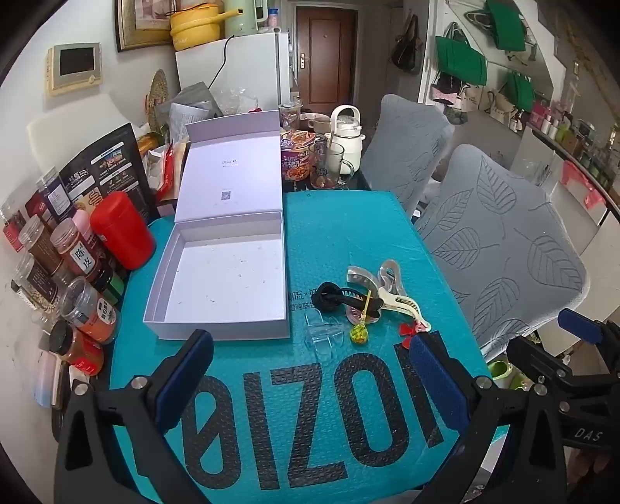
Looking at this photo, what's the depth of the point at (369,79), in cm?
Answer: 257.9 centimeters.
Out of the point at (335,87) and the point at (437,237), which is closer in?
Answer: The point at (437,237).
Estimate how far from the lens the point at (487,297) is. Use cm.
Answer: 39.4 centimeters.
